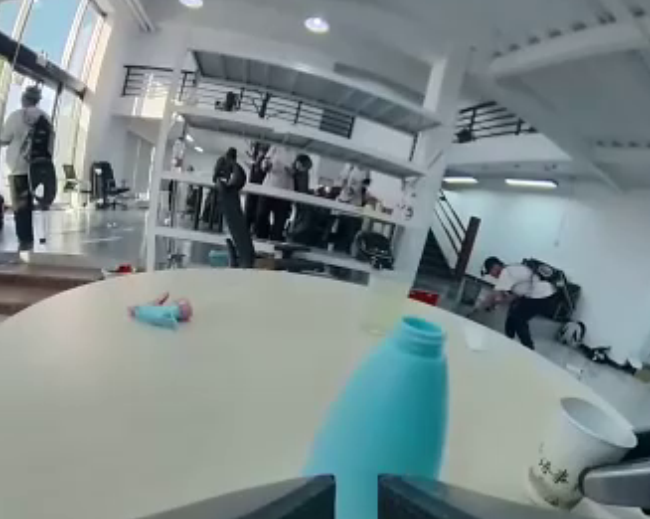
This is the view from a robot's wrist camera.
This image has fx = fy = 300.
Q: What's the range from the camera to the bottle seen at (388, 428)?
A: 12.4cm.
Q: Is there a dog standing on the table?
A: No, there is not.
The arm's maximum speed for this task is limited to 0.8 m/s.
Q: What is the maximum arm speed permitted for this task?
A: The maximum permitted arm speed is 0.8 m/s.
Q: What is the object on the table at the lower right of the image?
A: It is a white cup with dark writing on it.
Q: Checking: how far is the spot at (295, 462) from my camera right now?
A: 19.7cm.
Q: Less than 20cm from the camera: is that where the spot at (134, 335) is? Yes or no?
A: No.
Q: Along the viewing direction, how far away is the spot at (430, 118)?
A: 223.6cm.
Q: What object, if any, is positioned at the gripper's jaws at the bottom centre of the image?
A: A turquoise bottle without a cap is at the gripper's jaws.
